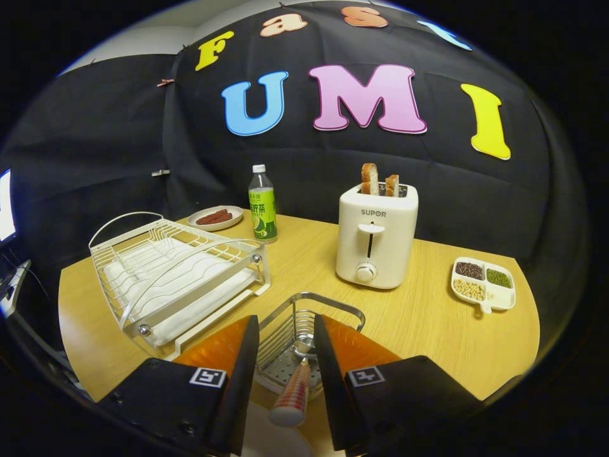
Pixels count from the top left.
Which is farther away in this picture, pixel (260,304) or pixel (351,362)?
pixel (260,304)
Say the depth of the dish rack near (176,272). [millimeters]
360
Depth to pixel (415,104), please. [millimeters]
431
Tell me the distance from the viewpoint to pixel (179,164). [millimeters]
946
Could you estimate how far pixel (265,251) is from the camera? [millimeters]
319
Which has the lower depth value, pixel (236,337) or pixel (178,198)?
pixel (236,337)
